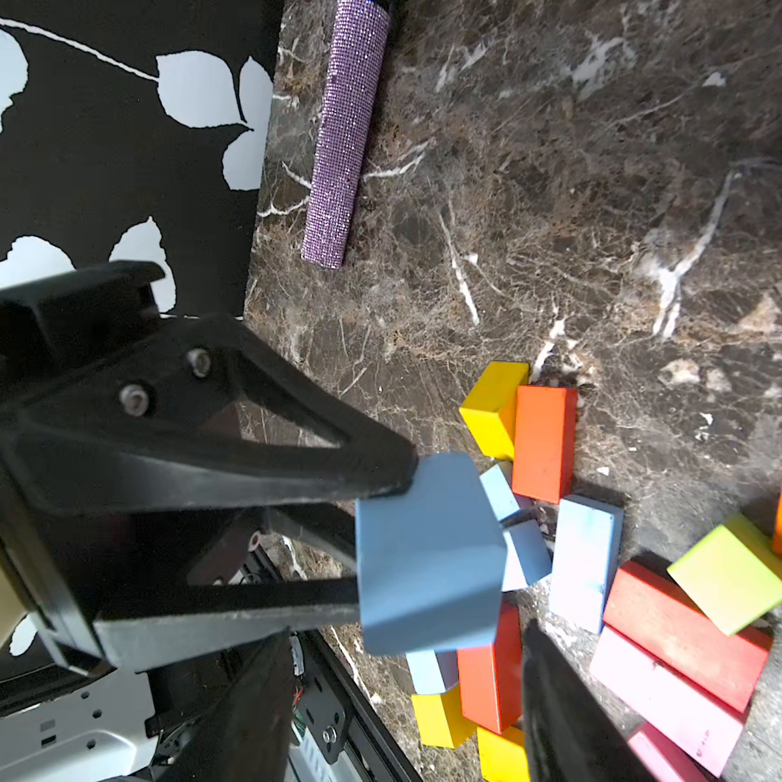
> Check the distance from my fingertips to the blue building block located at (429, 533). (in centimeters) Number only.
2.7
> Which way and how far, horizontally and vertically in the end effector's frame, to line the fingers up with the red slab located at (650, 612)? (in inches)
4.6 right and 3.4 down
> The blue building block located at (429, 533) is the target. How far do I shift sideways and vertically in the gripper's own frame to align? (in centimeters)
0.5 right and 2.6 up
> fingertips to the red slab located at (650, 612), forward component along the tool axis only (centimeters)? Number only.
8.1
